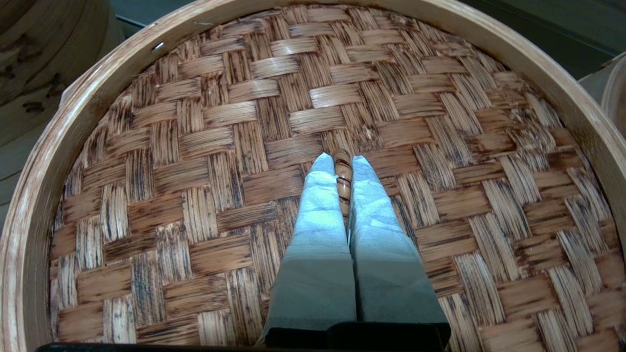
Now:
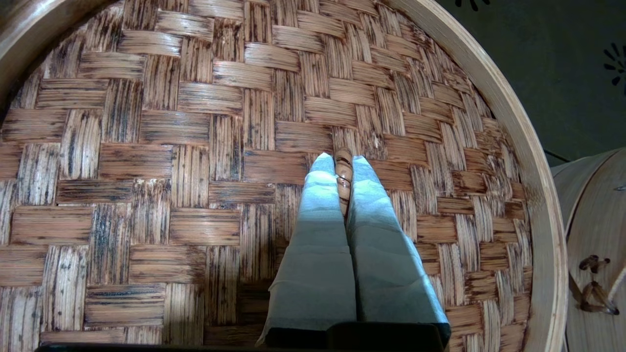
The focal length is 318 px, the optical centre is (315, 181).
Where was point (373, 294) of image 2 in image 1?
on the gripper
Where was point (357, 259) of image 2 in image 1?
on the gripper
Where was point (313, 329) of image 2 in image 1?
on the gripper
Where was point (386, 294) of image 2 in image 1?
on the gripper
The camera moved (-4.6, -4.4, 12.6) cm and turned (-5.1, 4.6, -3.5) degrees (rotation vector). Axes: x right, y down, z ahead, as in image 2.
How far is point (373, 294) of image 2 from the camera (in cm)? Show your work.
Same point in image 1: it moves with the camera, so can't triangulate
Depth ≈ 7.7 cm
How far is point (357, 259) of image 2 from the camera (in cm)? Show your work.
Same point in image 1: it moves with the camera, so can't triangulate
Depth ≈ 8.6 cm
